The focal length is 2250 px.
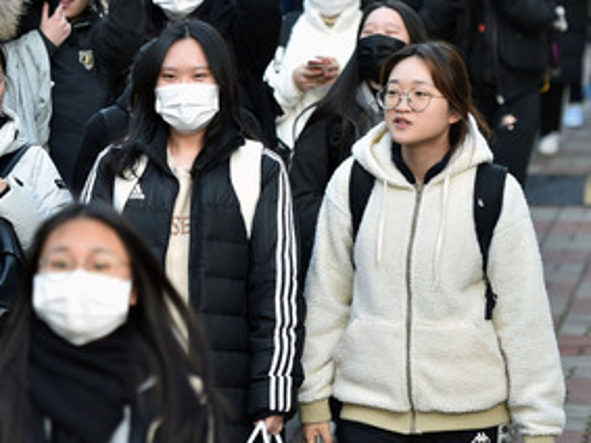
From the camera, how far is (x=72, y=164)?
27.7 feet

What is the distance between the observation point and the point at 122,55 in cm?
849

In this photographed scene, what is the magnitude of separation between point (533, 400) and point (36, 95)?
285 centimetres

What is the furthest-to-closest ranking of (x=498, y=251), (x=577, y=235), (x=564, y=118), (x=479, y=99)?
(x=564, y=118) > (x=577, y=235) > (x=479, y=99) > (x=498, y=251)

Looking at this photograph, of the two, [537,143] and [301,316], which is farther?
[537,143]

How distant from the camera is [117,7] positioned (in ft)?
27.8

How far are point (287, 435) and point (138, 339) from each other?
188 inches

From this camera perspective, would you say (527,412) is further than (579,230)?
No

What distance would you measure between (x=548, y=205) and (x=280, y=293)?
831 cm

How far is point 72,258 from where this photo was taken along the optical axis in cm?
454

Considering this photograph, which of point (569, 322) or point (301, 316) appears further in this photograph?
point (569, 322)

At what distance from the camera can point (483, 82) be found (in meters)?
10.8

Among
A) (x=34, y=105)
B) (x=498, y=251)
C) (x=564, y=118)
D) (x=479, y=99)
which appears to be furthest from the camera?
(x=564, y=118)

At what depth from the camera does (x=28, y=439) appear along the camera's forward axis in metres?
4.50

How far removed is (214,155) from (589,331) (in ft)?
17.1

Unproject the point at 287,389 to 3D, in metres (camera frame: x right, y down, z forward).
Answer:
(-0.02, 0.46, 6.16)

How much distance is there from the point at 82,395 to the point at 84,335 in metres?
0.12

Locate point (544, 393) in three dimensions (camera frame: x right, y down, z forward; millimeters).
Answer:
(671, 466, 6158)

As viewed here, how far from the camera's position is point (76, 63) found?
8.58 meters

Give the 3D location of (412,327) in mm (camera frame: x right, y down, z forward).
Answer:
(318, 287, 6169)

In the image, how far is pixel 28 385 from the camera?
454 cm

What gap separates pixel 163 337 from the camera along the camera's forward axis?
15.1 feet

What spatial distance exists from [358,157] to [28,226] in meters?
0.97
